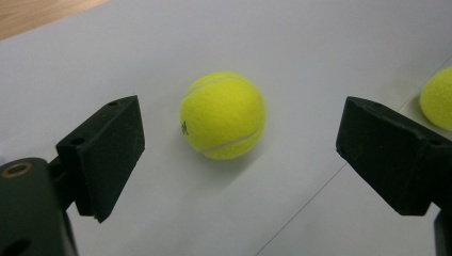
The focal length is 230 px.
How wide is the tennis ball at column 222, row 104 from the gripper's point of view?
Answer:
The real width of the tennis ball at column 222, row 104 is roughly 6.0 cm.
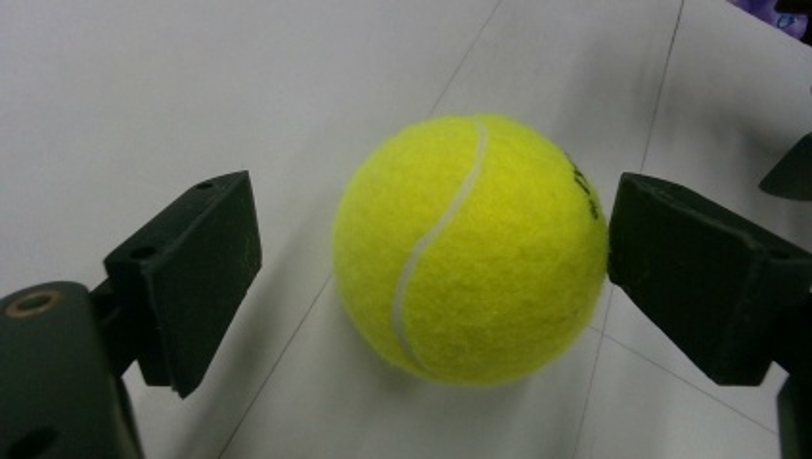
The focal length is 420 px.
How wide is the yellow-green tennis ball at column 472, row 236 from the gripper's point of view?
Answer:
The real width of the yellow-green tennis ball at column 472, row 236 is roughly 5.6 cm.
